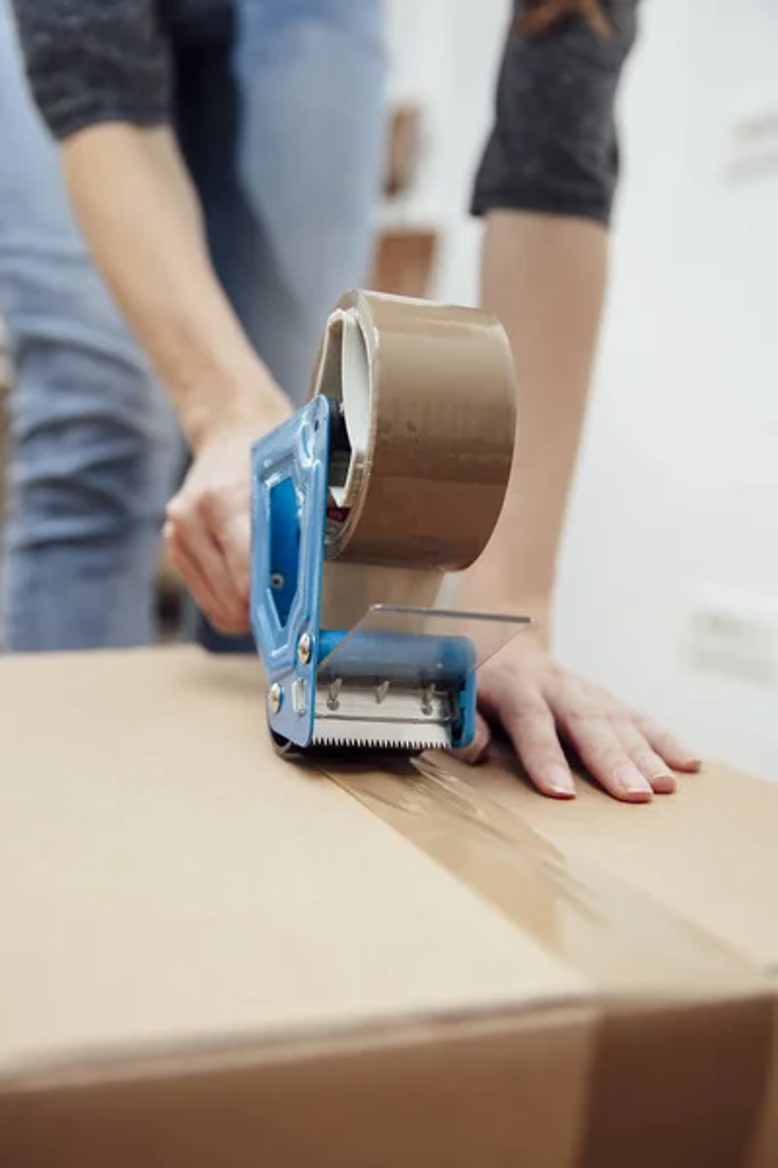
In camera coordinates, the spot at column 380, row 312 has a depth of 24 in.
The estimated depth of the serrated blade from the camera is 25 in.
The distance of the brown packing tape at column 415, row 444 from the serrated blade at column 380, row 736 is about 4 in.
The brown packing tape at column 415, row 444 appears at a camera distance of 23 in.
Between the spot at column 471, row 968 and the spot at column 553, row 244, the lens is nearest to the spot at column 471, row 968.
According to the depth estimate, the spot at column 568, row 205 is 35 in from the camera.
